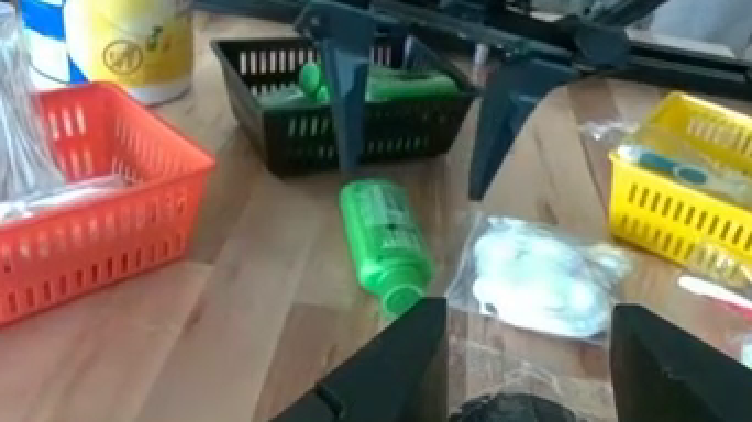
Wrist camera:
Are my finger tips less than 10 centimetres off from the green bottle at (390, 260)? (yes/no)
no
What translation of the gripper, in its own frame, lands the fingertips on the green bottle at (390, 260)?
left by 4.9 centimetres; down by 8.3 centimetres; forward by 22.9 centimetres
